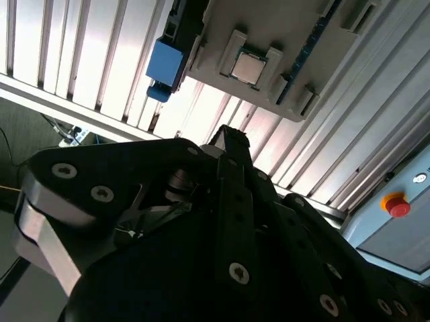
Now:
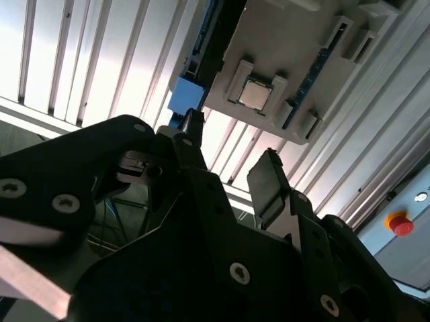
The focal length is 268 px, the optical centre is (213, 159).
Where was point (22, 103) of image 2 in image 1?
[11, 76]
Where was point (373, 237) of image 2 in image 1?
[369, 218]
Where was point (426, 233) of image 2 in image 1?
[424, 215]
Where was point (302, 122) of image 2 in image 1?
[298, 98]
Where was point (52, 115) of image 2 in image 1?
[42, 88]
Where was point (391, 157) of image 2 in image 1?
[391, 136]
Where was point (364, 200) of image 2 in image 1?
[362, 180]
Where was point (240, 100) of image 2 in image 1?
[233, 74]
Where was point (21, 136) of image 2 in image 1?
[25, 115]
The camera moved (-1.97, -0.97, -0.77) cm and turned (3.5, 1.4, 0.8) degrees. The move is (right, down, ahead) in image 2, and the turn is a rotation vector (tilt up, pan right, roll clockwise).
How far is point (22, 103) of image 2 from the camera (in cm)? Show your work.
Same point in image 1: (11, 76)
Lens distortion: small
Without the rotation = (11, 76) rotated by (-3.5, -1.4, -0.8) degrees = (3, 95)
Parallax in x = 3 - 22 = -19 px
Pixels from centre = 3 - 213 = -210 px
Depth = (focal length * move right - pixels from centre * move ahead) / parallax = (268 * (-1.97) - (-210) * (-0.77)) / (-19) = (-527.96 - 161.7) / (-19) = -689.66 / (-19) = 36.3 cm
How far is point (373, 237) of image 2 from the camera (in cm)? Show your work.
Same point in image 1: (369, 218)
Lens distortion: small
Without the rotation = (369, 218) rotated by (-3.5, -1.4, -0.8) degrees = (364, 232)
Parallax in x = 364 - 373 = -9 px, too small to triangulate
Estimated depth ≈ 42.5 cm
